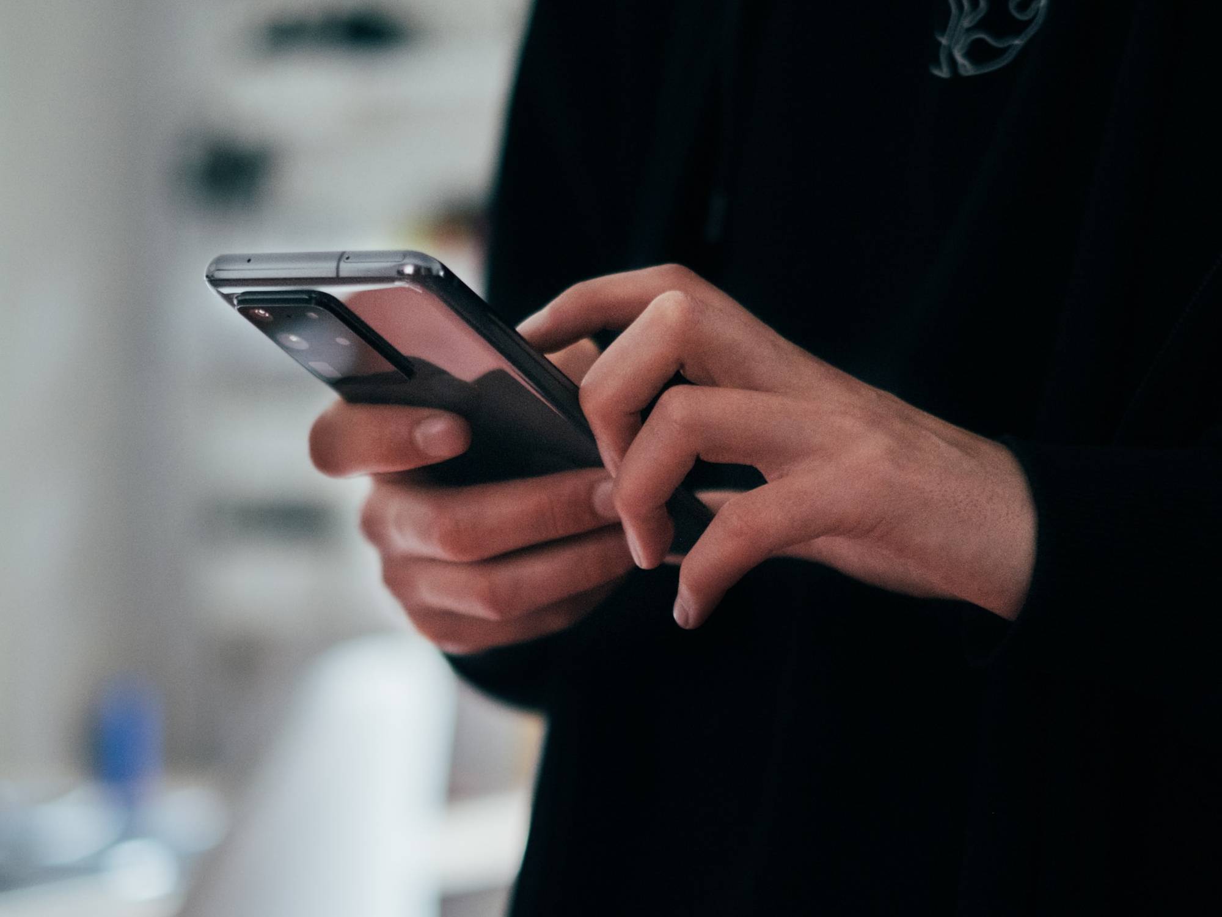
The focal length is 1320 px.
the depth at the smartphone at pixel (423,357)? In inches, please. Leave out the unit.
13.9

